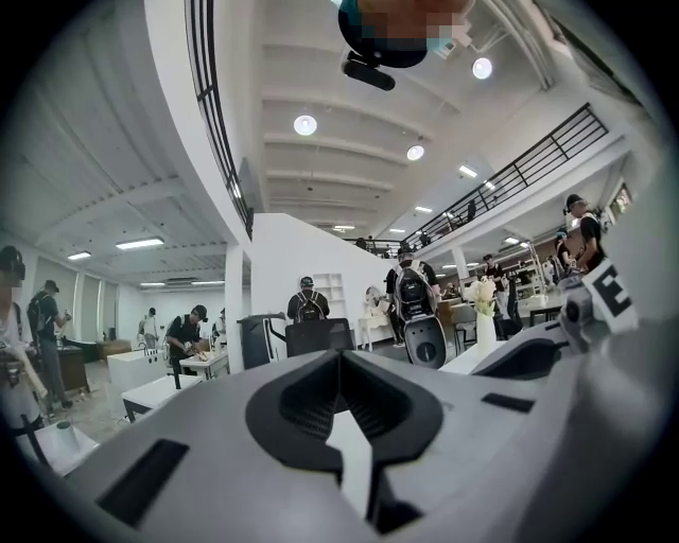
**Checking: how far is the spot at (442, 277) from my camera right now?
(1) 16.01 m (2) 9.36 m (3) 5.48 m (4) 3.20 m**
2

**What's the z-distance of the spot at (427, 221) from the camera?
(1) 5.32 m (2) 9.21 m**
2

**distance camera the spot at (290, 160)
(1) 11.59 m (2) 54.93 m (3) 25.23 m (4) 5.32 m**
4

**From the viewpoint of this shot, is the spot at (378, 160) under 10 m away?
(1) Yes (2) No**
1

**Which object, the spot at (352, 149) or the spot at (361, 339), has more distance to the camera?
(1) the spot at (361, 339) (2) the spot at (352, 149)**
2

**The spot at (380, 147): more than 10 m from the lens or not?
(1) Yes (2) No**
2

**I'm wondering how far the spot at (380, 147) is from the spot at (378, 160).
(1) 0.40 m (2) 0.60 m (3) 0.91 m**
2

